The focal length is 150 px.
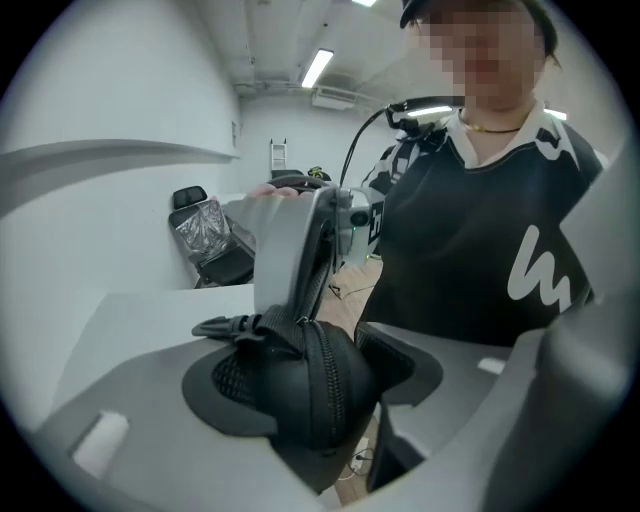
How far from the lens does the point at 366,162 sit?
325.1 cm

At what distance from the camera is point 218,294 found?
0.50 m

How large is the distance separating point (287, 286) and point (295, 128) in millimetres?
3946

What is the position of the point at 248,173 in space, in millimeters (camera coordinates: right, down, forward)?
(-1534, -1815, 3063)

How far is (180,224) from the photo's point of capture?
3.252ft

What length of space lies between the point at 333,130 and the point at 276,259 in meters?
4.06

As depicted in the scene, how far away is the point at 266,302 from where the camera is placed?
8.9 centimetres

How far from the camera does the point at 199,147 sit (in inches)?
45.27

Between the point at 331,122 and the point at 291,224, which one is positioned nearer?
the point at 291,224

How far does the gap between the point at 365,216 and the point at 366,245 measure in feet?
0.12

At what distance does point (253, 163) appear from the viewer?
3000 millimetres

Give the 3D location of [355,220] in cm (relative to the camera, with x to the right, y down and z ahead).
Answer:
(3.7, -3.0, 13.8)

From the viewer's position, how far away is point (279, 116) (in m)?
2.62

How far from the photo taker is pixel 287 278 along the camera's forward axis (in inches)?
3.37

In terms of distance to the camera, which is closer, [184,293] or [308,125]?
[184,293]

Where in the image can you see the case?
(301, 384)

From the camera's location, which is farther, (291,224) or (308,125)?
(308,125)

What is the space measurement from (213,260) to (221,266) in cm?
12.1
